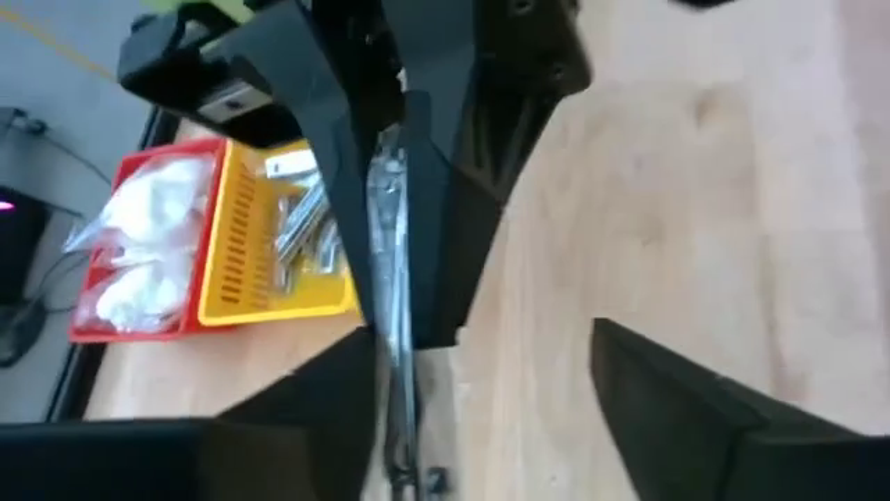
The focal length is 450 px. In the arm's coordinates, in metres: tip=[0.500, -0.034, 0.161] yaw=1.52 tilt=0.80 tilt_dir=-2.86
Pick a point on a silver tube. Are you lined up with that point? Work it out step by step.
Silver tube: at (392, 301)
Going straight down, the gripper lands at: (490, 333)
Offset right in the image ≈ -0.013 m
Offset up in the image ≈ 0.001 m
Image right, in the arm's axes = (cos(yaw), sin(yaw)) = (cos(1.52), sin(1.52)) = (0.051, 0.999)
Image up, in the arm's axes = (-sin(yaw), cos(yaw)) = (-0.999, 0.051)
Move = offset right · image right + offset up · image up = -0.013 · (0.051, 0.999) + 0.001 · (-0.999, 0.051) = (-0.002, -0.013) m
New position = tip + move = (0.500, -0.034) + (-0.002, -0.013) = (0.498, -0.047) m
Length of the move = √((-0.002)² + (-0.013)²) = 0.013 m
Lined up (within 0.02 m)? 0.013 < 0.02, so yes
